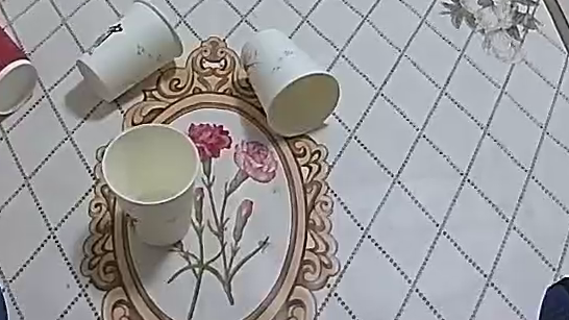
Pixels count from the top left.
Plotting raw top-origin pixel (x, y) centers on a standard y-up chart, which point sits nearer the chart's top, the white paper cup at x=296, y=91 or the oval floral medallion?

the oval floral medallion

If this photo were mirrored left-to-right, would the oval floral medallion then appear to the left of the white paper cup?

no

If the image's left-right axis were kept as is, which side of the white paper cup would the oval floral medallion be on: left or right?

left

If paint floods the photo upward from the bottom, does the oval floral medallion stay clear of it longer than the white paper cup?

no

